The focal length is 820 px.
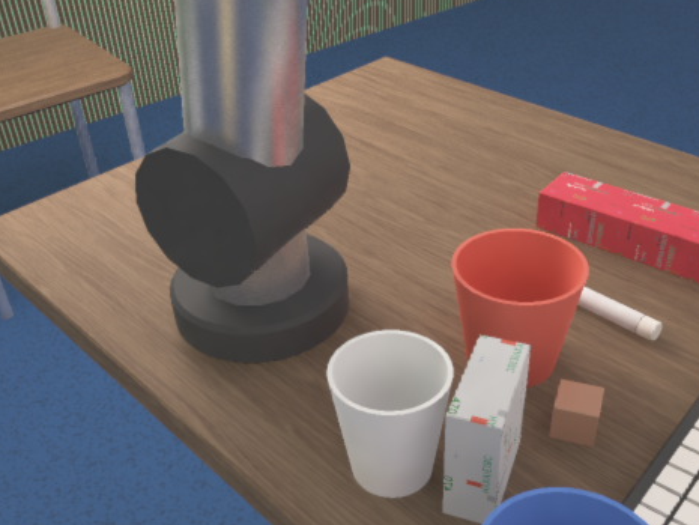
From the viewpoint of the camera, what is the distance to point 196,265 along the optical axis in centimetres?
58.8

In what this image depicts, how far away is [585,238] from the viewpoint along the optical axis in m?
0.720

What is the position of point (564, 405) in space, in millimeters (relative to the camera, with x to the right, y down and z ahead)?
(137, 91, 523)

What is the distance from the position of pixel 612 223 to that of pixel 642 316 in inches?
4.30

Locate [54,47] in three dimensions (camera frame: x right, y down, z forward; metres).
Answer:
(-0.664, -0.483, 1.854)

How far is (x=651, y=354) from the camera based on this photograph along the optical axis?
1.974 ft

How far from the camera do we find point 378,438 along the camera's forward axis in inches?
18.25

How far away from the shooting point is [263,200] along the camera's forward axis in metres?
0.541

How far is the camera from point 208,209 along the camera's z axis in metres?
0.548

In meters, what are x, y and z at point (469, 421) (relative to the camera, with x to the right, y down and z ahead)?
(0.065, 0.086, 0.441)

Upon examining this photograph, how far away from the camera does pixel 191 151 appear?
532 millimetres

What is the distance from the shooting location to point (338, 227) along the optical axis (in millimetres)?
766

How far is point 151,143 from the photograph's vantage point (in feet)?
8.135
